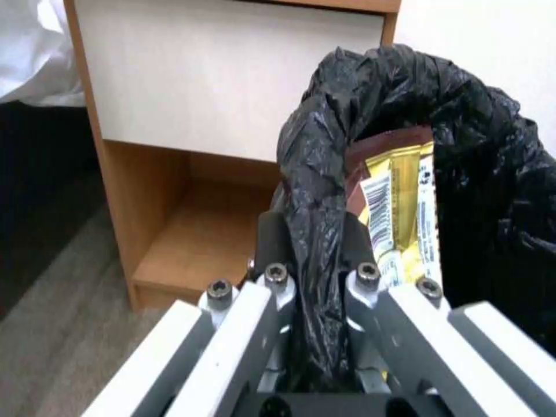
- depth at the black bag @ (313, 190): 4 in.
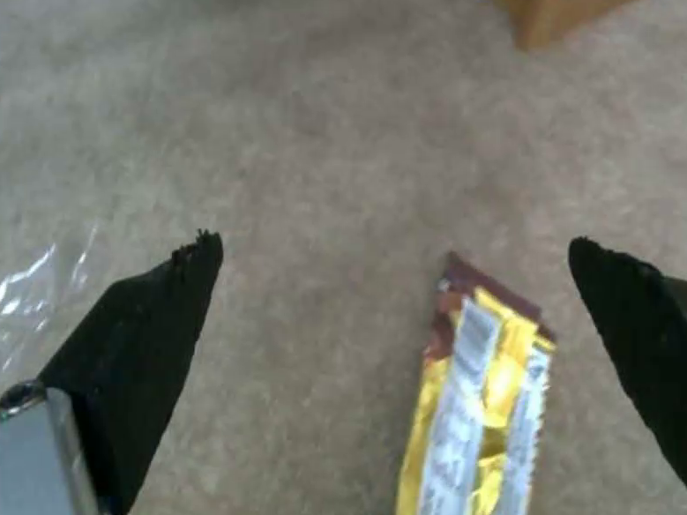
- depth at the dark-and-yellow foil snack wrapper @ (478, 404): 9 in.
